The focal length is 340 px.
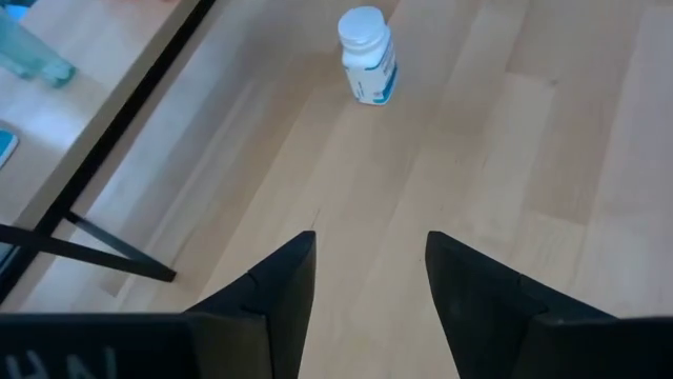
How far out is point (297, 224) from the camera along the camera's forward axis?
1.062 ft

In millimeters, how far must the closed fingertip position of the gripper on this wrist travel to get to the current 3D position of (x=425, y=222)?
191

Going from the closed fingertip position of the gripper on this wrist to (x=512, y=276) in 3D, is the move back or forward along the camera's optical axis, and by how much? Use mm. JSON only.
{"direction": "back", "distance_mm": 34}

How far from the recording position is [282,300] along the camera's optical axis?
0.07 metres

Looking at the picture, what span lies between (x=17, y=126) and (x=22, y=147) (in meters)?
0.03

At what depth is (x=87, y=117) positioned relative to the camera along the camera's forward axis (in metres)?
0.24

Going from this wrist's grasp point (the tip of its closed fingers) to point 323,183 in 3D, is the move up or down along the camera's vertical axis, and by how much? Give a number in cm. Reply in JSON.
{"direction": "up", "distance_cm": 2.8}

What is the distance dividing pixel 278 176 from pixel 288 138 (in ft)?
0.15

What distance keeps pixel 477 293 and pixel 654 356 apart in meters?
0.04

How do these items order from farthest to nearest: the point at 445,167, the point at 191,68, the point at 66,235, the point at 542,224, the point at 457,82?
the point at 191,68 → the point at 66,235 → the point at 457,82 → the point at 445,167 → the point at 542,224

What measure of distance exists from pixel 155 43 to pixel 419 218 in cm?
25.2

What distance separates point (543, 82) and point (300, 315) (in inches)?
12.76

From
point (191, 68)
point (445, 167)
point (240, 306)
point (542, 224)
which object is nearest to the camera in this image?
point (240, 306)

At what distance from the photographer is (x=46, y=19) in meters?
0.31

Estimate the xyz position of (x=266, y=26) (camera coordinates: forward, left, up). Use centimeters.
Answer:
(45.7, 9.9, 22.3)

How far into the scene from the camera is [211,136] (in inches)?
15.88

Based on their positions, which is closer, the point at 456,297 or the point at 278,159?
the point at 456,297

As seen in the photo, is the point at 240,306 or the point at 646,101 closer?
the point at 240,306

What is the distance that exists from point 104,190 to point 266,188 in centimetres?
22.6

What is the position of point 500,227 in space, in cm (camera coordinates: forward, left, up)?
(27.0, -12.8, -2.8)

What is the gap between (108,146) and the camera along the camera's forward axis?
1.453ft

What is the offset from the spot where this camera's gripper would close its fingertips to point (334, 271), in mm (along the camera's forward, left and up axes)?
(186, 14, -49)

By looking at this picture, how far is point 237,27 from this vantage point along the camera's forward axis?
473 millimetres

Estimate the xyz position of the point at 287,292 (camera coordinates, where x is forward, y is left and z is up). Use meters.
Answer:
(0.076, 0.012, -0.022)

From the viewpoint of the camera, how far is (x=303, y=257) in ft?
0.29

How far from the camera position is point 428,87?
0.34 meters

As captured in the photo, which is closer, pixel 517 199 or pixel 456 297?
pixel 456 297
